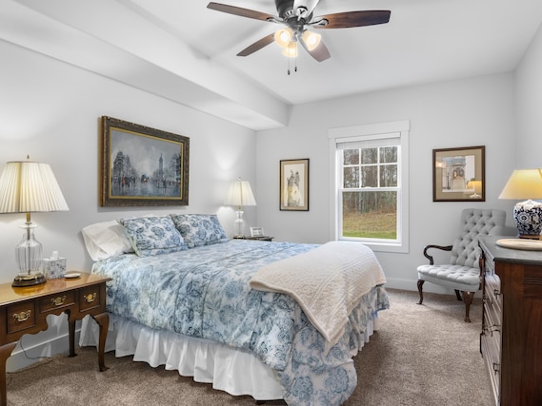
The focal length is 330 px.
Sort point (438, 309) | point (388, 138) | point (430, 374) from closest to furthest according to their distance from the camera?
point (430, 374), point (438, 309), point (388, 138)

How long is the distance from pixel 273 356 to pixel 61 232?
6.92 ft

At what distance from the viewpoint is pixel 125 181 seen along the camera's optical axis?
10.8 feet

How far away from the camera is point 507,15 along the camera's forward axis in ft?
9.30

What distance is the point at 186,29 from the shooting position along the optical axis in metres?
2.99

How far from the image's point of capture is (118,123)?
10.5 ft

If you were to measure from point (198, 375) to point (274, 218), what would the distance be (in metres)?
3.45

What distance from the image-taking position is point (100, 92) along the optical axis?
3.09m

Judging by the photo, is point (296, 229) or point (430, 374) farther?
point (296, 229)

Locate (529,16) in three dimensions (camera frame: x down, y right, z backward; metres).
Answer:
(-1.58, 2.18, -2.84)

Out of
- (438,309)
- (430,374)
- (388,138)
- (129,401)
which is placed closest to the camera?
(129,401)

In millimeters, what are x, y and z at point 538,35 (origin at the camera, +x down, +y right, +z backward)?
(-1514, 2417, -3033)

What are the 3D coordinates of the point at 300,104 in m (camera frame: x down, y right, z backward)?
(-1.56, 0.46, -5.23)

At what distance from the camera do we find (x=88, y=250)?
2.93 metres

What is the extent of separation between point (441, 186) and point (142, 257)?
12.1 feet

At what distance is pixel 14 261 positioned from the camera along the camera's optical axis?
8.15 ft

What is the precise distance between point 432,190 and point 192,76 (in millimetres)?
3285

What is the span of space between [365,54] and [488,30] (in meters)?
1.09

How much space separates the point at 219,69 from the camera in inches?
147

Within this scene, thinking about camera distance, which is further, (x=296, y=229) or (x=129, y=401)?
(x=296, y=229)

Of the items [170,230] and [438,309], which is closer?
[170,230]

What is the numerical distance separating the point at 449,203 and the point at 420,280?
112 centimetres

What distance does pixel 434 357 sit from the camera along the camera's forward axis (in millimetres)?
2619
